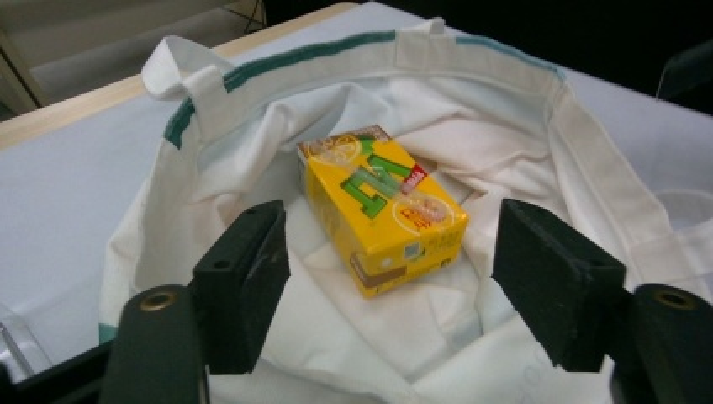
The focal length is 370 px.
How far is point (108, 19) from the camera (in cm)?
123.7
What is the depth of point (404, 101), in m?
0.294
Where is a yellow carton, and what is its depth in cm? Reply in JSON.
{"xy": [392, 219], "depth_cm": 19.7}
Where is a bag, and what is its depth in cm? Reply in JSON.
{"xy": [476, 105], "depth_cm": 29.1}
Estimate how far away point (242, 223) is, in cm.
9.1
